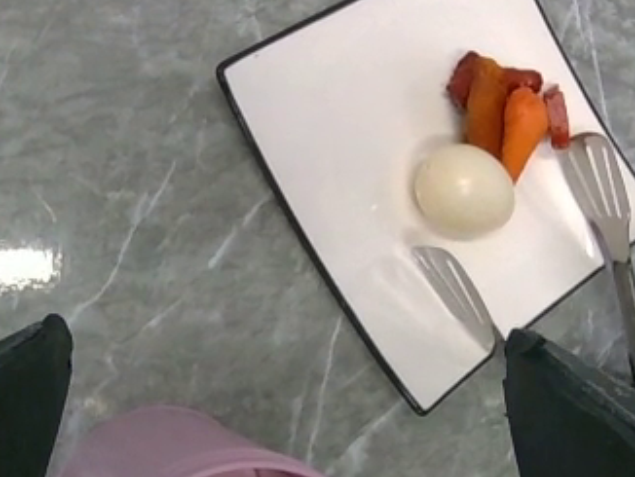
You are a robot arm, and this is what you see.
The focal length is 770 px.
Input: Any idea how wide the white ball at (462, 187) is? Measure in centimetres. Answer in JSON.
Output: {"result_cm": 5}
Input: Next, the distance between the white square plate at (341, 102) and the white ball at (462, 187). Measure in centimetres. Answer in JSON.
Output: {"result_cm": 8}
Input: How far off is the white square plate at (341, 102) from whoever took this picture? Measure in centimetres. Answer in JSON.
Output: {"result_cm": 42}
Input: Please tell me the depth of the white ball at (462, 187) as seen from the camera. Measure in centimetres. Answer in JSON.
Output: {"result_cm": 41}
